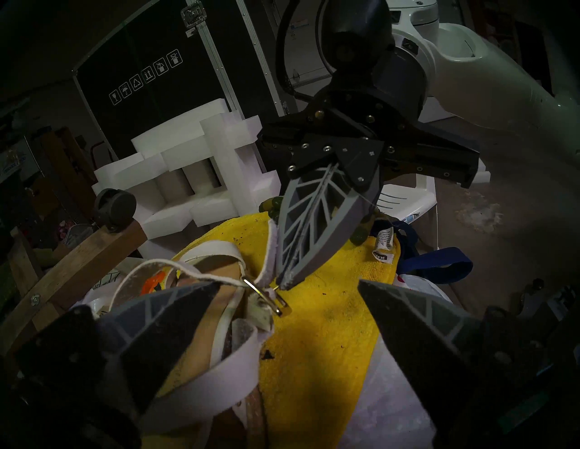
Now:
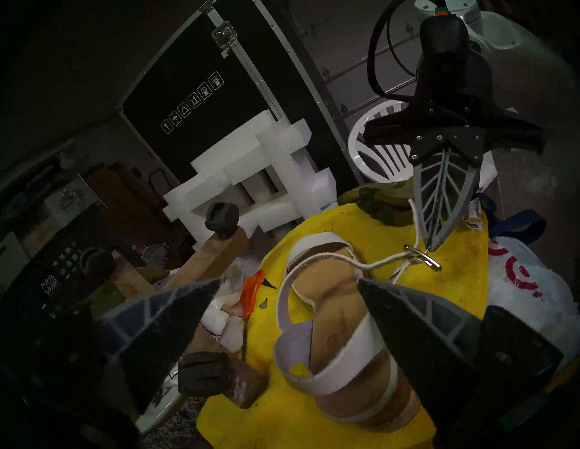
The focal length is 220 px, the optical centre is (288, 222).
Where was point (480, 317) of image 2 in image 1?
[359, 373]
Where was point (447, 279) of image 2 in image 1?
[336, 315]
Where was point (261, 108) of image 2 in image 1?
[216, 96]
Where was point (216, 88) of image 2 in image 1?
[173, 66]
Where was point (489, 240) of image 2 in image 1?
[396, 277]
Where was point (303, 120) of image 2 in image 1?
[256, 117]
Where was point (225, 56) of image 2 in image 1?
[189, 36]
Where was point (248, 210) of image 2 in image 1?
[185, 200]
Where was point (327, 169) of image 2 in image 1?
[274, 172]
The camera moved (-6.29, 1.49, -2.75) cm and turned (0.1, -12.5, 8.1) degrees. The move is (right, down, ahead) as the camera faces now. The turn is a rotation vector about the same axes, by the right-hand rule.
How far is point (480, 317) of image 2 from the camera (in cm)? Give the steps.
In image 1: (359, 373)
Lens distortion: too large to triangulate
Depth by eye ≈ 14.5 cm
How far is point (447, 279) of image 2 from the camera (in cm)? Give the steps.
In image 1: (336, 315)
Lens distortion: too large to triangulate
Depth by eye ≈ 19.3 cm
